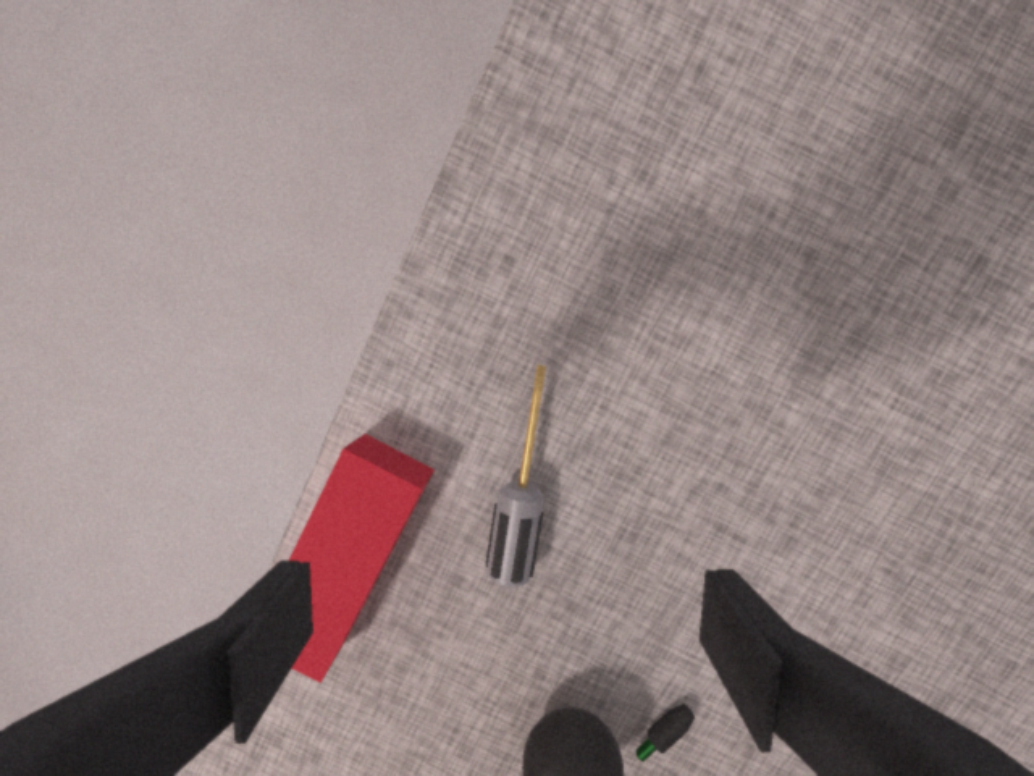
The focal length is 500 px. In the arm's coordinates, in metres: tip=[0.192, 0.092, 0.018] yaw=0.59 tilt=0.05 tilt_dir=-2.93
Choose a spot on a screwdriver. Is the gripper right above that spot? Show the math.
Screwdriver: at (517, 514)
Spot straight below the gripper: (520, 476)
Gap right in the image ≈ -0.001 m
Gap up in the image ≈ -0.012 m
Image right, in the arm's axes = (cos(yaw), sin(yaw)) = (cos(0.59), sin(0.59)) = (0.831, 0.556)
Image up, in the arm's axes = (-sin(yaw), cos(yaw)) = (-0.556, 0.831)
Move = gap right × image right + gap up × image up = -0.001 × (0.831, 0.556) + (-0.012) × (-0.556, 0.831) = (0.006, -0.011) m
New position = tip + move = (0.192, 0.092) + (0.006, -0.011) = (0.198, 0.081) m
Length of the move = √(0.006² + (-0.011)²) = 0.013 m
Lined up (within 0.02 m)? 0.013 < 0.02, so yes
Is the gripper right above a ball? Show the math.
Ball: at (571, 746)
Spot straight below the gripper: (520, 476)
Gap right in the image ≈ 0.023 m
Gap up in the image ≈ -0.104 m
Image right, in the arm's axes = (cos(yaw), sin(yaw)) = (cos(0.59), sin(0.59)) = (0.831, 0.556)
Image up, in the arm's axes = (-sin(yaw), cos(yaw)) = (-0.556, 0.831)
Move = gap right × image right + gap up × image up = 0.023 × (0.831, 0.556) + (-0.104) × (-0.556, 0.831) = (0.077, -0.074) m
New position = tip + move = (0.192, 0.092) + (0.077, -0.074) = (0.269, 0.018) m
Length of the move = √(0.077² + (-0.074)²) = 0.107 m
Lined up (within 0.02 m)? 0.107 ≥ 0.02, so no
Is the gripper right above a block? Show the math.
Block: at (354, 540)
Spot straight below the gripper: (520, 476)
Gap right in the image ≈ -0.065 m
Gap up in the image ≈ -0.024 m
Image right, in the arm's axes = (cos(yaw), sin(yaw)) = (cos(0.59), sin(0.59)) = (0.831, 0.556)
Image up, in the arm's axes = (-sin(yaw), cos(yaw)) = (-0.556, 0.831)
Move = gap right × image right + gap up × image up = -0.065 × (0.831, 0.556) + (-0.024) × (-0.556, 0.831) = (-0.041, -0.056) m
New position = tip + move = (0.192, 0.092) + (-0.041, -0.056) = (0.151, 0.036) m
Length of the move = √((-0.041)² + (-0.056)²) = 0.069 m
Lined up (within 0.02 m)? 0.069 ≥ 0.02, so no
